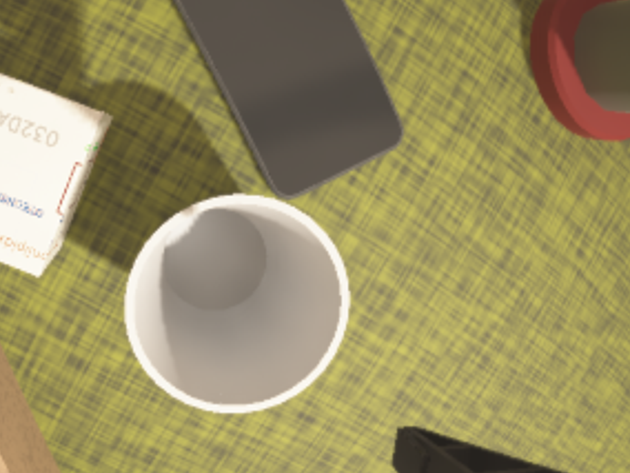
**How much distance separates the camera from the phone at <273, 36>?**
10.7 in.

**The cup at <236, 303> from the phone at <273, 36>, distance?**
5.0 in.

**I'd like to know the distance between the spot at pixel <478, 411> and the spot at pixel <617, 36>.**
8.5 in.

